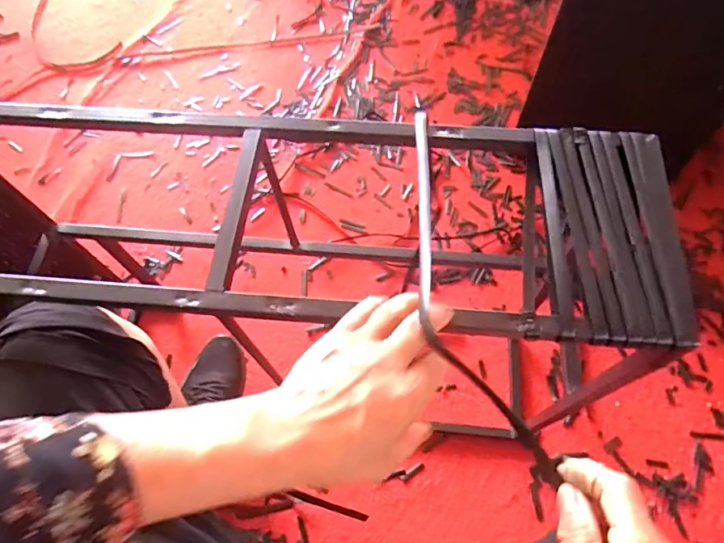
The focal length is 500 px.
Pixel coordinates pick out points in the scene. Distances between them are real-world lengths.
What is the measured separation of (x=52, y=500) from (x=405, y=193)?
862 millimetres

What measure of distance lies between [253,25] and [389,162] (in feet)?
1.82

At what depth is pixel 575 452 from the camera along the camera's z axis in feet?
2.60

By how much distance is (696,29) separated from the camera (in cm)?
71.9

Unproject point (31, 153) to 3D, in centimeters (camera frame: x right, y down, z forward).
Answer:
(-72.7, -25.8, 109.3)

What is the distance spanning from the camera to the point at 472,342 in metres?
0.88

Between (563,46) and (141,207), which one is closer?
(563,46)

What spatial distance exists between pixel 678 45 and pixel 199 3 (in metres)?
1.13

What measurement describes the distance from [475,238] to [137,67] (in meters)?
0.91

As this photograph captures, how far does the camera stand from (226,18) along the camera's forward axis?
4.173 feet

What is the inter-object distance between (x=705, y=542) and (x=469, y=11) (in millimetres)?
1221

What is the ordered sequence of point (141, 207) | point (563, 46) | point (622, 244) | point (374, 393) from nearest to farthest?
1. point (374, 393)
2. point (622, 244)
3. point (563, 46)
4. point (141, 207)

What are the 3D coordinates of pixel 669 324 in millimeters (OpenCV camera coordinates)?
(210, 36, 340)

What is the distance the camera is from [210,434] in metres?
0.26

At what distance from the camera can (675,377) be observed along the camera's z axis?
32.81 inches

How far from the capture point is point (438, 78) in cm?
116.2

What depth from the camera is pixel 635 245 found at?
0.37 metres

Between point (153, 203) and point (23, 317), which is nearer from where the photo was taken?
point (23, 317)

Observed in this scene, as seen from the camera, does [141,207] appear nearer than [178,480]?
No

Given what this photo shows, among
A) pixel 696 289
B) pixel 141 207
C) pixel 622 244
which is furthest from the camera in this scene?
pixel 141 207

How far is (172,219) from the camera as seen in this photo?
1036mm

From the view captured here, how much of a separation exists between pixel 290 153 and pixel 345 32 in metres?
0.40

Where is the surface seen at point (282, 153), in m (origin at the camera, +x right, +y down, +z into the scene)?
(-0.172, -0.255, 1.077)
